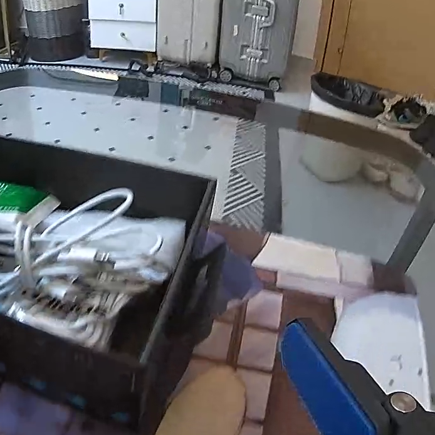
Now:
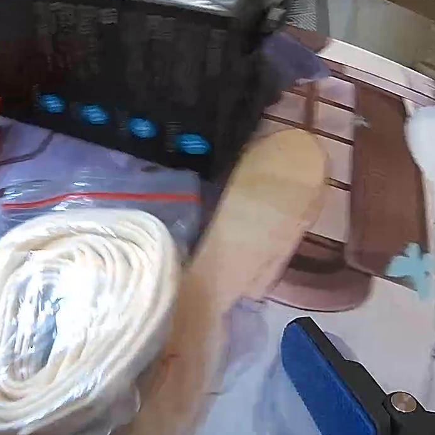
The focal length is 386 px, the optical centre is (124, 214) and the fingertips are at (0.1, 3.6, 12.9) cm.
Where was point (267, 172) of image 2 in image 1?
[188, 420]
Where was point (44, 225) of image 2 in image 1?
out of view
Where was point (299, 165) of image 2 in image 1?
[218, 409]
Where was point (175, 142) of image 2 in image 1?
[104, 412]
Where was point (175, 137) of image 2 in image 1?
[103, 410]
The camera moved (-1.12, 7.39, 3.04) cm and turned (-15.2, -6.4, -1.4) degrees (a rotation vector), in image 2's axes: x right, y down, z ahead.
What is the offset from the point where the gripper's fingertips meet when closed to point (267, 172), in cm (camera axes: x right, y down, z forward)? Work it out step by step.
Same point in image 1: (188, 420)
Lens distortion: too large to triangulate
Depth by eye ≈ 15.7 cm
Right of the camera ≈ 6.1 cm
Down from the camera ≈ -1.8 cm
Offset = (right, down, depth) - fingertips = (6.1, -1.8, 15.7) - (0.1, 3.6, 12.9) = (6.0, -5.4, 2.8) cm
Would the fingertips close on that exact spot? no
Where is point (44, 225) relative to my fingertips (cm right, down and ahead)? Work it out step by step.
Same point in image 1: out of view, so can't triangulate
Depth by eye ≈ 12.4 cm
Right of the camera = (x - centre x) × depth / focal length = (44 - 124) × 12.4 / 386 = -2.6 cm
Down from the camera = (y - centre y) × depth / focal length = (225 - 214) × 12.4 / 386 = 0.4 cm
Offset = (right, down, depth) - fingertips = (-2.6, 0.4, 12.4) - (0.1, 3.6, 12.9) = (-2.7, -3.2, -0.5) cm
Would the fingertips close on that exact spot? no
